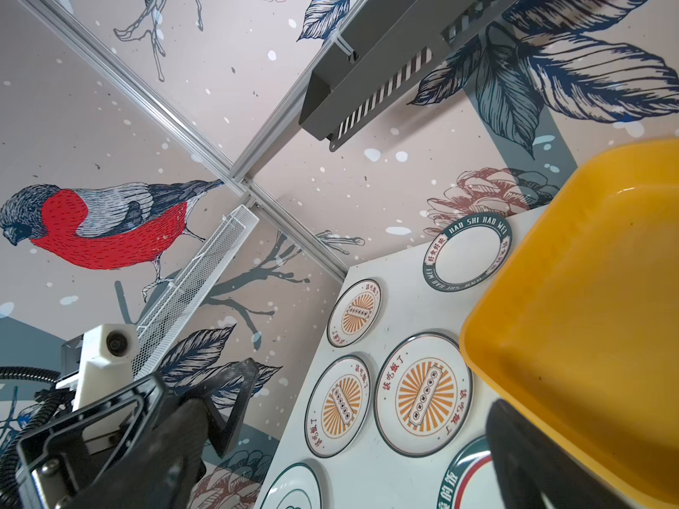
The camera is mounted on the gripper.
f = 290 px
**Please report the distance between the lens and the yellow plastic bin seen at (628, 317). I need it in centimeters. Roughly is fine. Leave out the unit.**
31

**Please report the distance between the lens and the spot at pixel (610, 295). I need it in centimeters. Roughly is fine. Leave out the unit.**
34

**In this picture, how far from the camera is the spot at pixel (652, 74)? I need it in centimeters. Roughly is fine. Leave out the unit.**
34

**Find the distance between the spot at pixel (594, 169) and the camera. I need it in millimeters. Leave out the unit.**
390

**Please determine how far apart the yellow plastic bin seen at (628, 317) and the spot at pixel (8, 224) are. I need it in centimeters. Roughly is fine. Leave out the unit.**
93

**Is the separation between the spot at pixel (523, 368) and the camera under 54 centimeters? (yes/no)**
yes

